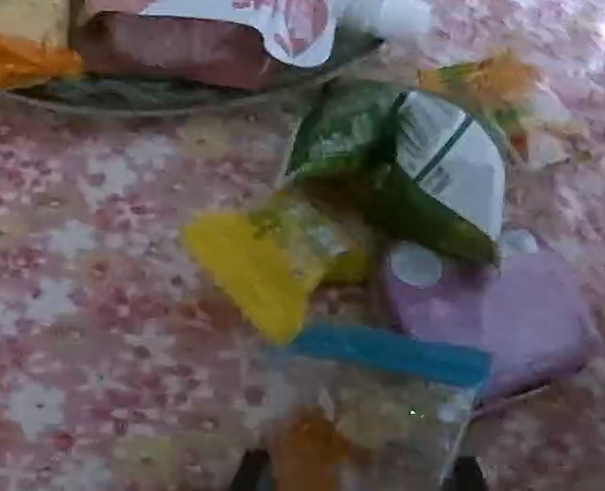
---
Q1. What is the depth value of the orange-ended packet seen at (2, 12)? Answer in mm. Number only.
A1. 122

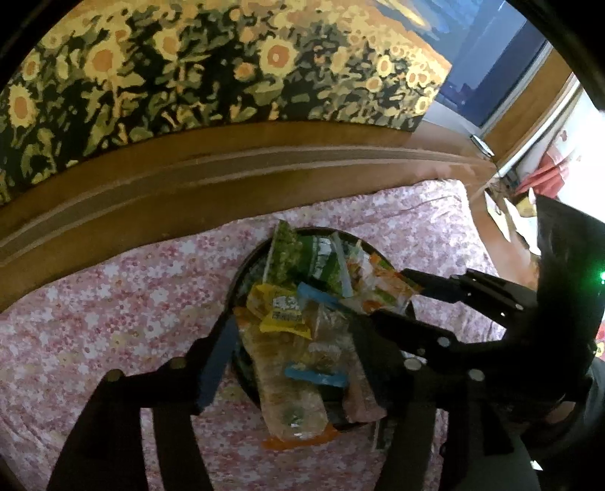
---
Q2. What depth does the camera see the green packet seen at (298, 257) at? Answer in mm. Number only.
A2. 164

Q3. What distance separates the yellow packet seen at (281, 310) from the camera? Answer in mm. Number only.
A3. 138

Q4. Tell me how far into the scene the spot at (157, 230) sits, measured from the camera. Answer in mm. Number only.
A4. 141

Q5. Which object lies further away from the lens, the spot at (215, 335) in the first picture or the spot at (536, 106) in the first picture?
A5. spot at (536, 106) in the first picture

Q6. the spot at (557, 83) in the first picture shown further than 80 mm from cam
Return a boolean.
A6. True

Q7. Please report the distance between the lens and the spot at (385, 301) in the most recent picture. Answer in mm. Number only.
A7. 159

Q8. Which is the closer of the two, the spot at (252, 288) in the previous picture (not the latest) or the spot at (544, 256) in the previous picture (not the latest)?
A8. spot at (252, 288) in the previous picture (not the latest)

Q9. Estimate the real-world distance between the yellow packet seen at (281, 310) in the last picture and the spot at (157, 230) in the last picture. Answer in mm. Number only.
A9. 101

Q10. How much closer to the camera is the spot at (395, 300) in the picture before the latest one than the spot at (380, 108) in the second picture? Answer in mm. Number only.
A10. 59

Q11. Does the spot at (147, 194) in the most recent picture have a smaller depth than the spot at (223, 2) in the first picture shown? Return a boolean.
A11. True

